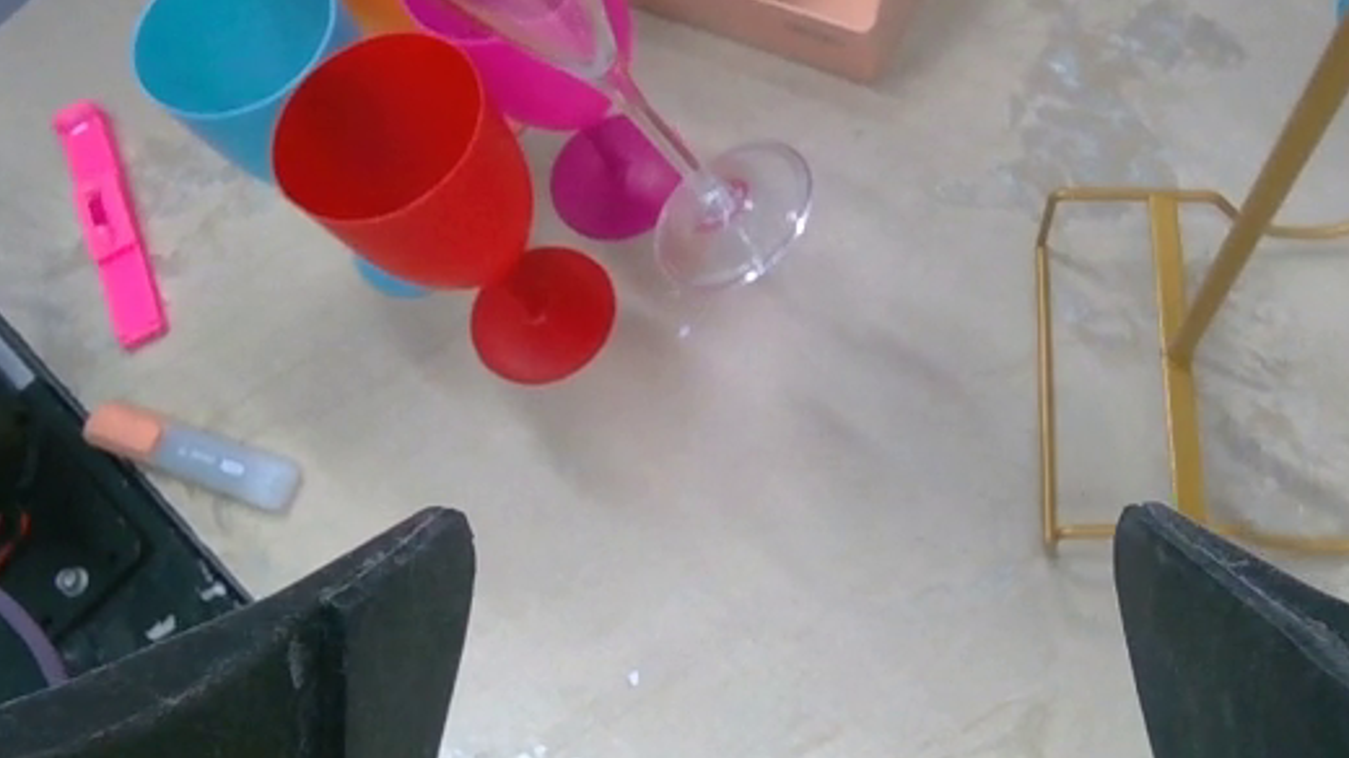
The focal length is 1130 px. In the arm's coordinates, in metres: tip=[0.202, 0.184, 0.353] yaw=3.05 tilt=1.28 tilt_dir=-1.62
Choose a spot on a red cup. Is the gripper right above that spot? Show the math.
Red cup: pixel (398, 157)
Going straight down, the gripper lands at: (920, 748)
Error right in the picture ≈ -0.199 m
Error up in the picture ≈ 0.225 m
Picture right, in the arm's axes = (cos(yaw), sin(yaw)) = (cos(3.05), sin(3.05)) = (-0.996, 0.091)
Picture up, in the arm's axes = (-sin(yaw), cos(yaw)) = (-0.091, -0.996)
Move = error right * picture right + error up * picture up = -0.199 * (-0.996, 0.091) + 0.225 * (-0.091, -0.996) = (0.178, -0.242) m
Goal = tip + move = (0.202, 0.184) + (0.178, -0.242) = (0.380, -0.058) m
Length of the move = sqrt(0.178^2 + (-0.242)^2) = 0.300 m
Lined up (within 0.02 m)? 0.300 >= 0.02, so no
